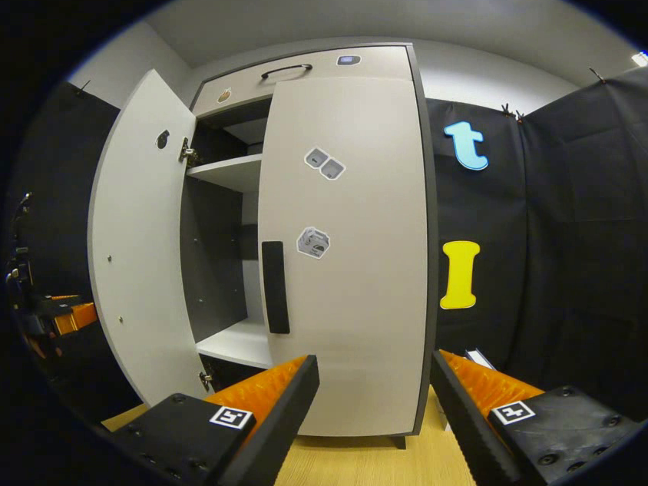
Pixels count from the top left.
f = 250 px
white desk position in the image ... white desk not visible
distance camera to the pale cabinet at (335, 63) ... 37cm
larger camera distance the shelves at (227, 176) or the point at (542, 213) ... the point at (542, 213)
